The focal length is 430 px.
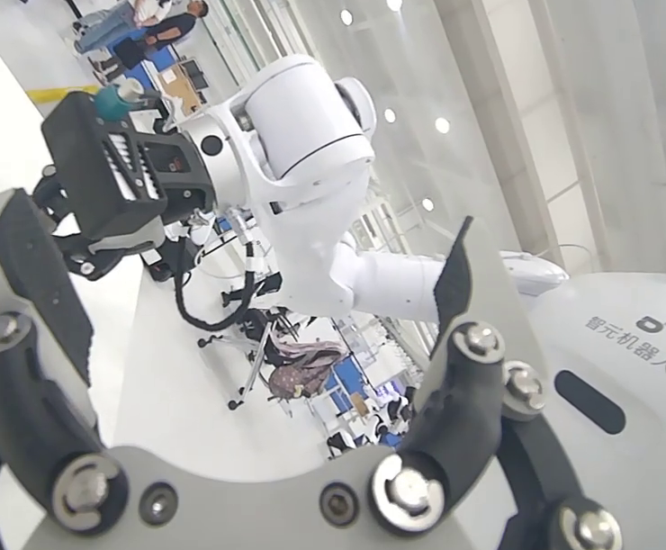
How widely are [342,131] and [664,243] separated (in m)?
4.858

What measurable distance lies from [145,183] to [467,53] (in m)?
4.693

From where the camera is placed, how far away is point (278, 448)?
11.814 feet

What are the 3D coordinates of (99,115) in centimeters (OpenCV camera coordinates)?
(-11.0, -7.5, 18.1)

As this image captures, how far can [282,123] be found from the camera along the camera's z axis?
0.306 meters

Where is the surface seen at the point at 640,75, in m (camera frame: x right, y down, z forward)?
(2.195, -1.417, 3.175)

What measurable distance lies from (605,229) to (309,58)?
5170mm

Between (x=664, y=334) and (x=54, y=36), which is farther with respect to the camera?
(x=54, y=36)

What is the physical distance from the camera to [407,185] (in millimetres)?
6047

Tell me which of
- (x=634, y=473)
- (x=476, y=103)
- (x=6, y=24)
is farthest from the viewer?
(x=476, y=103)

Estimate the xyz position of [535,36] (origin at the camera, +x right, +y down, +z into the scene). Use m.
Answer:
(1.733, -2.025, 3.674)

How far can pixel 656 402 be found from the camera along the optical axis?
0.373 metres

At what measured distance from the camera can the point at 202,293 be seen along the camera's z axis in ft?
12.878

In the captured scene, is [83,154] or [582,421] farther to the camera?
[582,421]

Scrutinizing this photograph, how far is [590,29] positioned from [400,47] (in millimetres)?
2008

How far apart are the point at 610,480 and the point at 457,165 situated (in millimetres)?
5312

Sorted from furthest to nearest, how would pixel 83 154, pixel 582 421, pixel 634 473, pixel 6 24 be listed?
pixel 6 24, pixel 582 421, pixel 634 473, pixel 83 154

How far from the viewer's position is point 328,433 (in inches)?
231.94

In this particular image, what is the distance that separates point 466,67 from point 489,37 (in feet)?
1.846

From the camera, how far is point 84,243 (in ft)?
0.839

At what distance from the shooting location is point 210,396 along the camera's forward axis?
9.097 feet

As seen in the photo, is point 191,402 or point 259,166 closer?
point 259,166

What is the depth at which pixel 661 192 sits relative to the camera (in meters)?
3.823
